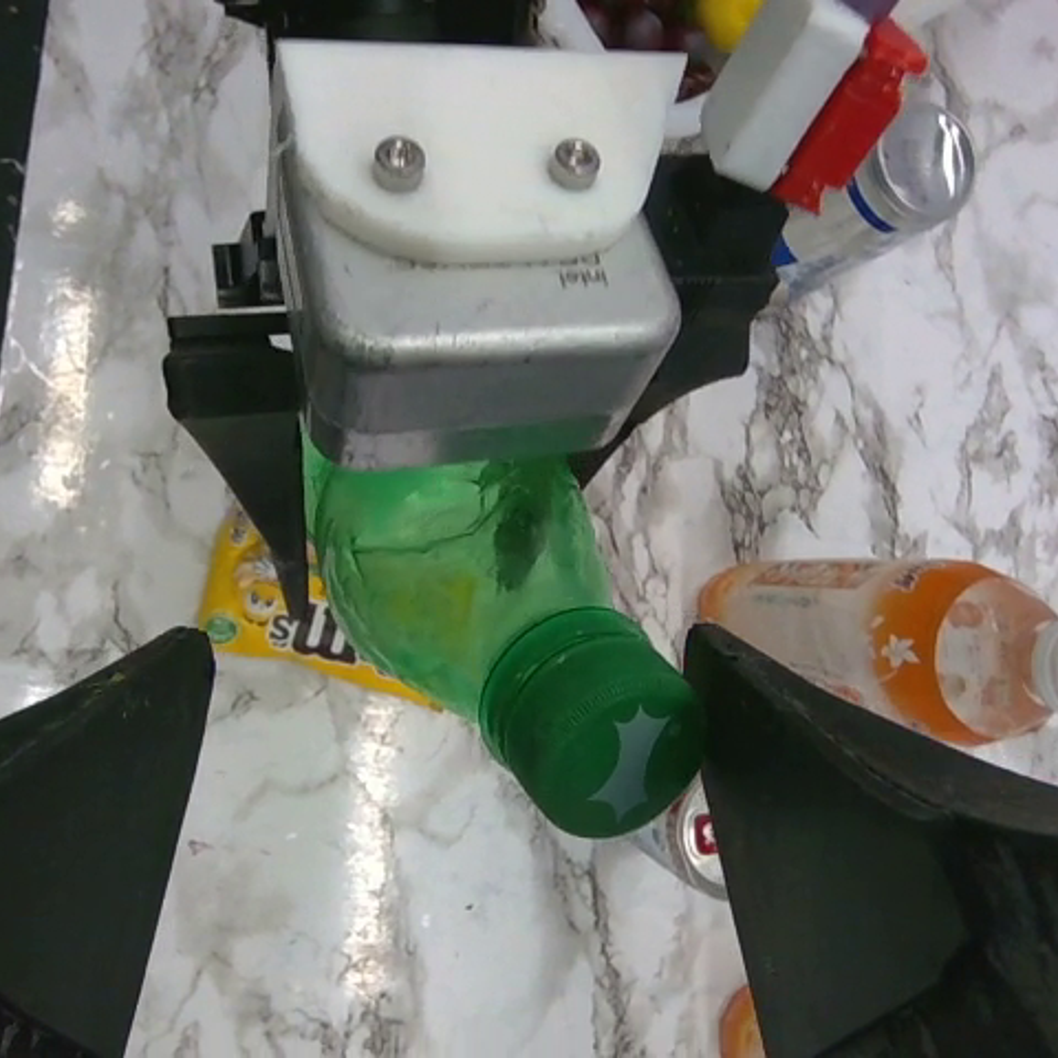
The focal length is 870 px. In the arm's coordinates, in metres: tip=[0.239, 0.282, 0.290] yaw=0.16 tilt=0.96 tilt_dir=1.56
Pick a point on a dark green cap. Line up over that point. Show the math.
Dark green cap: at (591, 717)
Going straight down, the gripper lands at: (442, 647)
Gap right in the image ≈ 0.015 m
Gap up in the image ≈ -0.008 m
Image right, in the arm's axes = (cos(yaw), sin(yaw)) = (cos(0.16), sin(0.16)) = (0.987, 0.159)
Image up, in the arm's axes = (-sin(yaw), cos(yaw)) = (-0.159, 0.987)
Move = gap right × image right + gap up × image up = 0.015 × (0.987, 0.159) + (-0.008) × (-0.159, 0.987) = (0.016, -0.006) m
Target = tip + move = (0.239, 0.282) + (0.016, -0.006) = (0.255, 0.276) m
Length of the move = √(0.016² + (-0.006)²) = 0.017 m
Lined up before moving (within 0.02 m)? 0.017 < 0.02, so yes
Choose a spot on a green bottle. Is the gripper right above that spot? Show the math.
Green bottle: at (463, 574)
Going straight down, the gripper lands at: (442, 647)
Gap right in the image ≈ 0.004 m
Gap up in the image ≈ 0.013 m
Image right, in the arm's axes = (cos(yaw), sin(yaw)) = (cos(0.16), sin(0.16)) = (0.987, 0.159)
Image up, in the arm's axes = (-sin(yaw), cos(yaw)) = (-0.159, 0.987)
Move = gap right × image right + gap up × image up = 0.004 × (0.987, 0.159) + 0.013 × (-0.159, 0.987) = (0.002, 0.013) m
Target = tip + move = (0.239, 0.282) + (0.002, 0.013) = (0.241, 0.295) m
Length of the move = √(0.002² + 0.013²) = 0.013 m
Lined up (within 0.02 m)? 0.013 < 0.02, so yes
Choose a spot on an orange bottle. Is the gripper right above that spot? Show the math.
Orange bottle: at (948, 649)
Going straight down, the gripper lands at: (442, 647)
Gap right in the image ≈ 0.191 m
Gap up in the image ≈ -0.011 m
Image right, in the arm's axes = (cos(yaw), sin(yaw)) = (cos(0.16), sin(0.16)) = (0.987, 0.159)
Image up, in the arm's axes = (-sin(yaw), cos(yaw)) = (-0.159, 0.987)
Move = gap right × image right + gap up × image up = 0.191 × (0.987, 0.159) + (-0.011) × (-0.159, 0.987) = (0.190, 0.020) m
Target = tip + move = (0.239, 0.282) + (0.190, 0.020) = (0.429, 0.302) m
Length of the move = √(0.190² + 0.020²) = 0.191 m
Lined up (within 0.02 m)? 0.191 ≥ 0.02, so no
